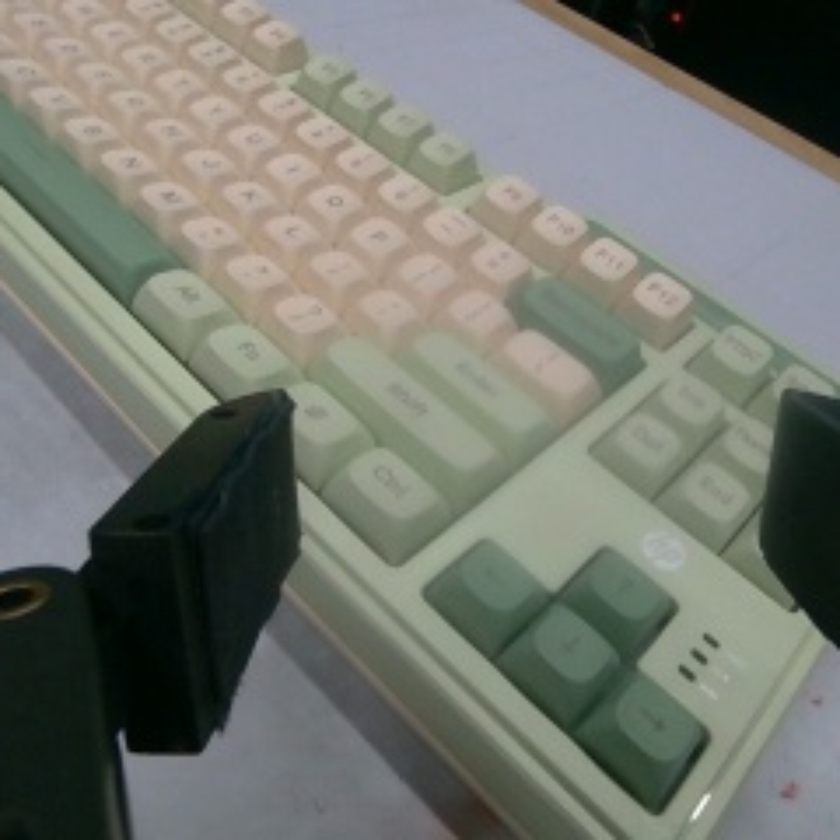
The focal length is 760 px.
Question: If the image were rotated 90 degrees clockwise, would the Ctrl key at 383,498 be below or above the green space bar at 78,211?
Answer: Below.

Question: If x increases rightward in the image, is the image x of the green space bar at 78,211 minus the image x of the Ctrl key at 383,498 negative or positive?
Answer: Negative.

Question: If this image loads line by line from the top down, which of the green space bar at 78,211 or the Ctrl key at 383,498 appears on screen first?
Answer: The green space bar.

